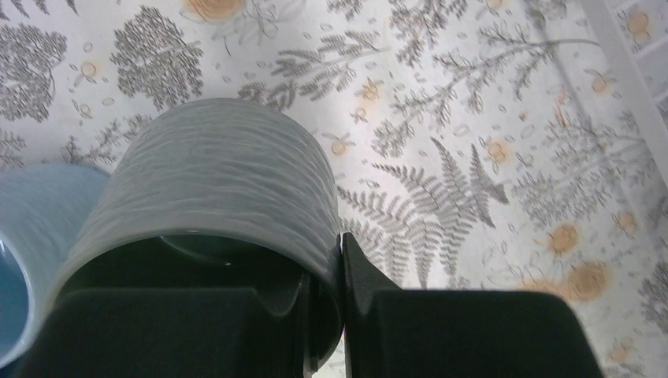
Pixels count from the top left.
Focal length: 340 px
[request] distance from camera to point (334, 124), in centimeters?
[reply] Roughly 22.5cm.
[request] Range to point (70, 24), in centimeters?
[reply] About 21.3cm.
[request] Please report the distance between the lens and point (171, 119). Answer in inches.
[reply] It's roughly 4.9in from the lens.
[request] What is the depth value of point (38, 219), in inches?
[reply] 6.6in.
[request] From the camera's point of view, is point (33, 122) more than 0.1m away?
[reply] Yes
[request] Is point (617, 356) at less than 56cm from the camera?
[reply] Yes
